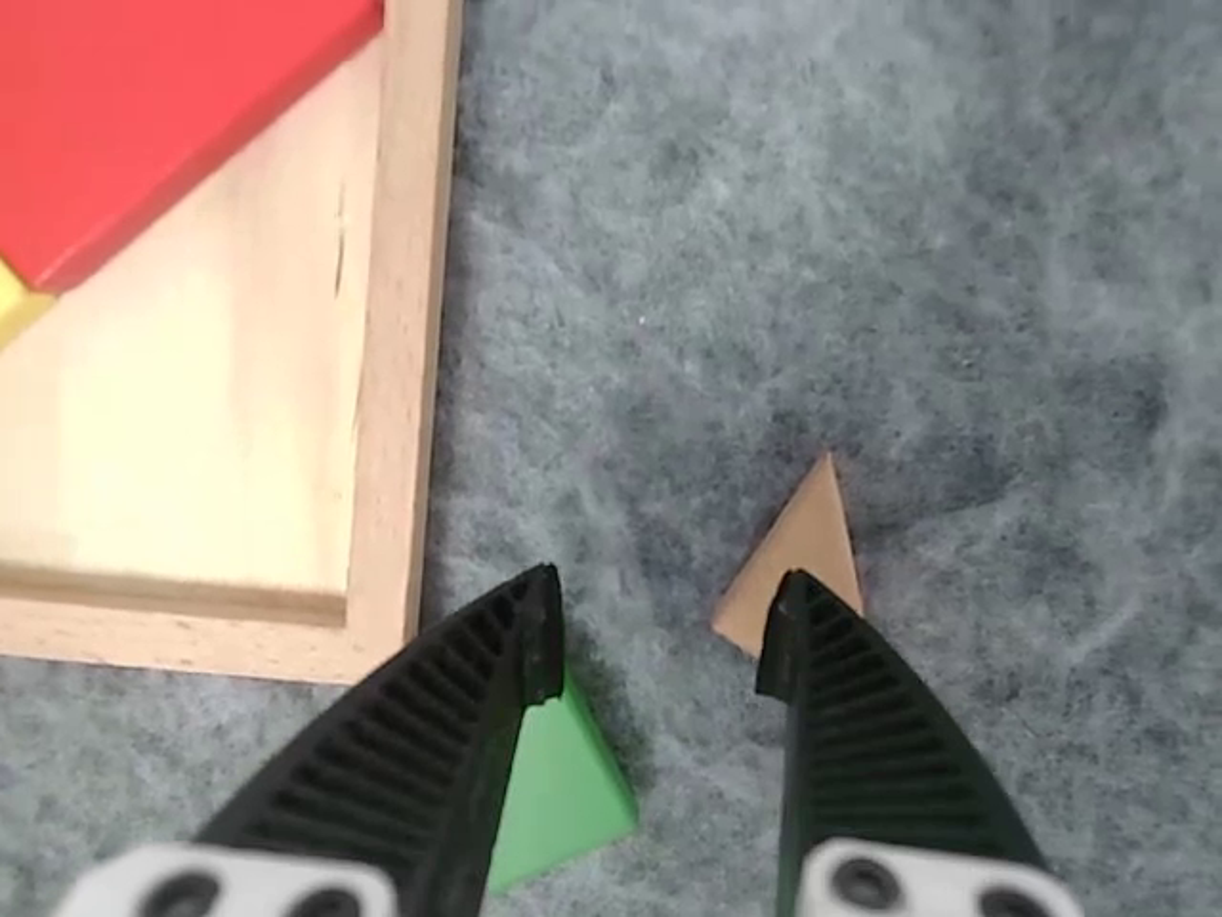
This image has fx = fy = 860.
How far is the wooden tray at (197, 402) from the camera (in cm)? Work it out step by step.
Real span ≈ 6.4 cm
Edge pixels: (46, 315), (436, 344)
Span in the image = sqrt((436 - 46)^2 + (344 - 315)^2) = 391 px
Distance = focal length * real span / span in the image = 860 * 6.4 / 391 = 14.1 cm
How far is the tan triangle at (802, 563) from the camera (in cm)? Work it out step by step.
Real span ≈ 1.9 cm
Edge pixels: (765, 537), (862, 605)
Span in the image = sqrt((862 - 765)^2 + (605 - 537)^2) = 118 px
Distance = focal length * real span / span in the image = 860 * 1.9 / 118 = 13.8 cm
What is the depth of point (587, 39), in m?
0.14
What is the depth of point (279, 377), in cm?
14.2
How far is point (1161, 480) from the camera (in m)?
0.15
